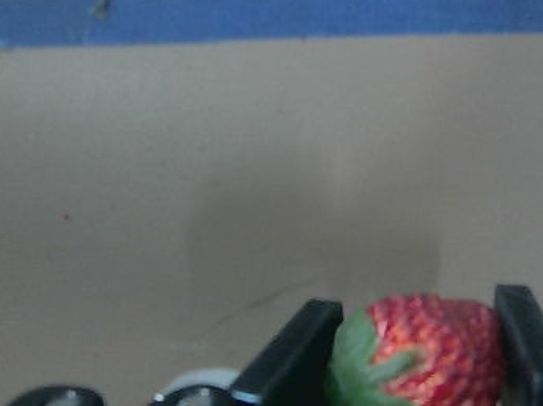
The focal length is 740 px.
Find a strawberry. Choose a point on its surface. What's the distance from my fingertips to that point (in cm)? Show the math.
Where the fingertips would meet: pixel (411, 333), depth ≈ 15.9 cm
Strawberry: pixel (414, 376), depth ≈ 12.1 cm
Forward = object depth - fingertip depth = 12.1 - 15.9 = -3.8 cm
Right of the fingertips ≈ -0.2 cm
Down from the fingertips ≈ -0.2 cm
Distance = sqrt(forward^2 + right^2 + down^2) = sqrt((-3.8)^2 + (-0.2)^2 + (-0.2)^2) = 3.8 cm
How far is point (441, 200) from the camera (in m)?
0.16
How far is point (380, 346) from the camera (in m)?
0.12
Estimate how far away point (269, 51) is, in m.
0.14
